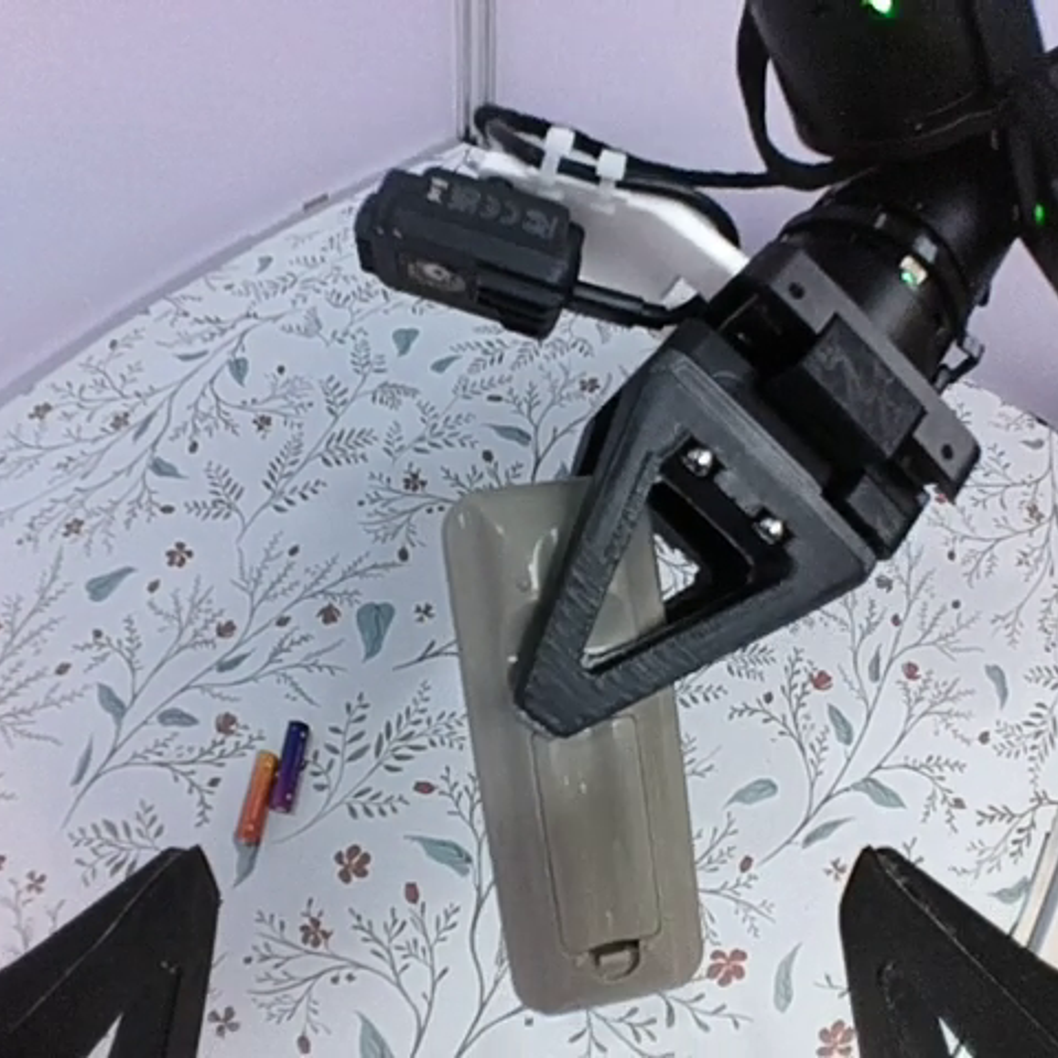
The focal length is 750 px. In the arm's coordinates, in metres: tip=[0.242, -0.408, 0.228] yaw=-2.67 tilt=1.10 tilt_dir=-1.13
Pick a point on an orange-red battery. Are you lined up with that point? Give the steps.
Orange-red battery: pixel (265, 765)
Going straight down, the gripper lands at: (510, 957)
Offset right in the picture ≈ -0.108 m
Offset up in the picture ≈ 0.091 m
Picture right, in the arm's axes = (cos(yaw), sin(yaw)) = (cos(-2.67), sin(-2.67)) = (-0.891, -0.454)
Picture up, in the arm's axes = (-sin(yaw), cos(yaw)) = (0.454, -0.891)
Move = offset right · picture right + offset up · picture up = -0.108 · (-0.891, -0.454) + 0.091 · (0.454, -0.891) = (0.138, -0.032) m
Target = tip + move = (0.242, -0.408) + (0.138, -0.032) = (0.380, -0.440) m
Length of the move = √(0.138² + (-0.032)²) = 0.142 m
Lined up (within 0.02 m)? 0.142 ≥ 0.02, so no
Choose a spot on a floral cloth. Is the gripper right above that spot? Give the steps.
Floral cloth: pixel (173, 556)
Going straight down, the gripper lands at: (510, 957)
Offset right in the picture ≈ -0.190 m
Offset up in the picture ≈ 0.211 m
Picture right, in the arm's axes = (cos(yaw), sin(yaw)) = (cos(-2.67), sin(-2.67)) = (-0.891, -0.454)
Picture up, in the arm's axes = (-sin(yaw), cos(yaw)) = (0.454, -0.891)
Move = offset right · picture right + offset up · picture up = -0.190 · (-0.891, -0.454) + 0.211 · (0.454, -0.891) = (0.265, -0.102) m
Target = tip + move = (0.242, -0.408) + (0.265, -0.102) = (0.507, -0.510) m
Length of the move = √(0.265² + (-0.102)²) = 0.284 m
Lined up (within 0.02 m)? 0.284 ≥ 0.02, so no
